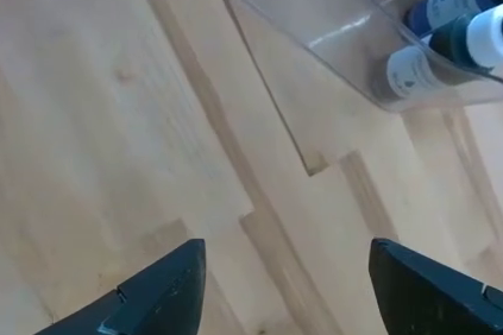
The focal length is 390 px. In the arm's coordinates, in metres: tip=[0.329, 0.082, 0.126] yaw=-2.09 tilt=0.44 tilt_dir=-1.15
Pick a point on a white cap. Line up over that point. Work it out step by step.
White cap: at (491, 51)
Going straight down, the gripper lands at: (218, 223)
Error right in the image ~ 0.118 m
Error up in the image ~ 0.088 m
Image right, in the arm's axes = (cos(yaw), sin(yaw)) = (cos(-2.09), sin(-2.09)) = (-0.496, -0.868)
Image up, in the arm's axes = (-sin(yaw), cos(yaw)) = (0.868, -0.496)
Move = error right * image right + error up * image up = 0.118 * (-0.496, -0.868) + 0.088 * (0.868, -0.496) = (0.018, -0.146) m
Target = tip + move = (0.329, 0.082) + (0.018, -0.146) = (0.347, -0.064) m
Distance to move = sqrt(0.018**2 + (-0.146)**2) = 0.147 m
Lined up to begin with (within 0.02 m)? 0.147 >= 0.02, so no
